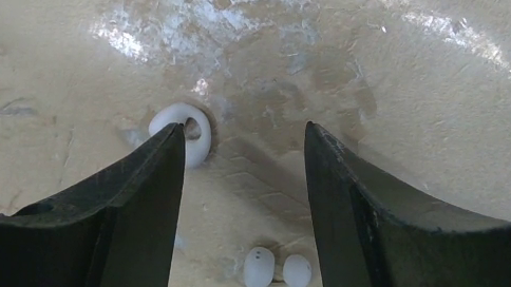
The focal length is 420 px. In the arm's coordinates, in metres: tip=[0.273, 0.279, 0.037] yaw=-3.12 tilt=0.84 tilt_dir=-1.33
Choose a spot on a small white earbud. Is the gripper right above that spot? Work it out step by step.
Small white earbud: at (258, 266)
Going straight down, the gripper lands at: (258, 121)
Offset right in the picture ≈ 0.003 m
Offset up in the picture ≈ -0.058 m
Picture right, in the arm's axes = (cos(yaw), sin(yaw)) = (cos(-3.12), sin(-3.12)) = (-1.000, -0.022)
Picture up, in the arm's axes = (-sin(yaw), cos(yaw)) = (0.022, -1.000)
Move = offset right × picture right + offset up × picture up = 0.003 × (-1.000, -0.022) + (-0.058) × (0.022, -1.000) = (-0.004, 0.058) m
New position = tip + move = (0.273, 0.279) + (-0.004, 0.058) = (0.269, 0.337) m
Distance to move = √((-0.004)² + 0.058²) = 0.058 m
Lined up (within 0.02 m)? 0.058 ≥ 0.02, so no
